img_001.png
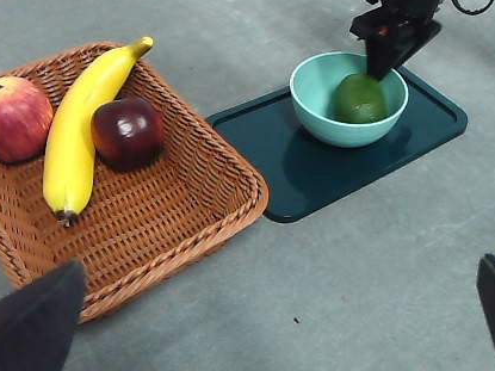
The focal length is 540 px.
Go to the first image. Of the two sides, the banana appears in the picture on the left.
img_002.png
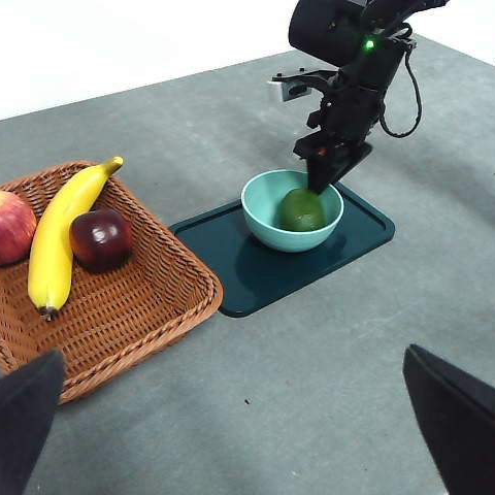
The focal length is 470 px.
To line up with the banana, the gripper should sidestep left.
